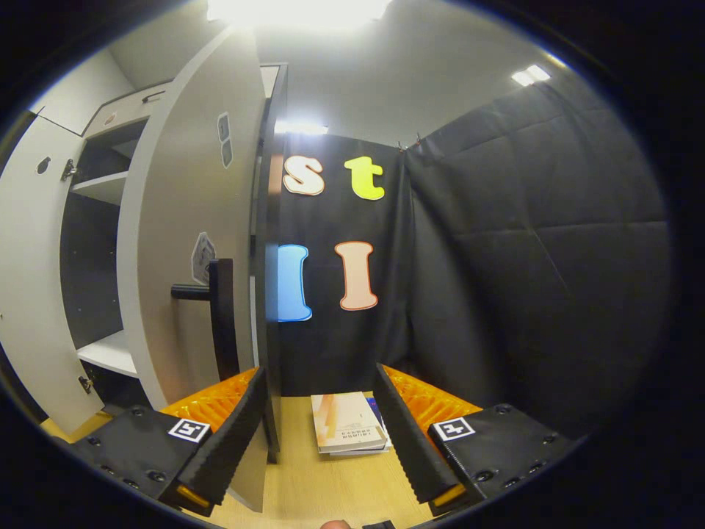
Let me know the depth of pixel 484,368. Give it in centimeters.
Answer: 63.7 centimeters
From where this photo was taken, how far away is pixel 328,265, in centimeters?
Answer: 90.9 centimeters
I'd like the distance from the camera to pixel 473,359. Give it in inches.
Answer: 27.1 inches
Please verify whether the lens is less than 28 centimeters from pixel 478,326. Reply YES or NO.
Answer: NO
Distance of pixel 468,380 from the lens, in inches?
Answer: 26.6 inches
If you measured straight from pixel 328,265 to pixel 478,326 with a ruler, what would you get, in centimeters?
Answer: 61.8 centimeters
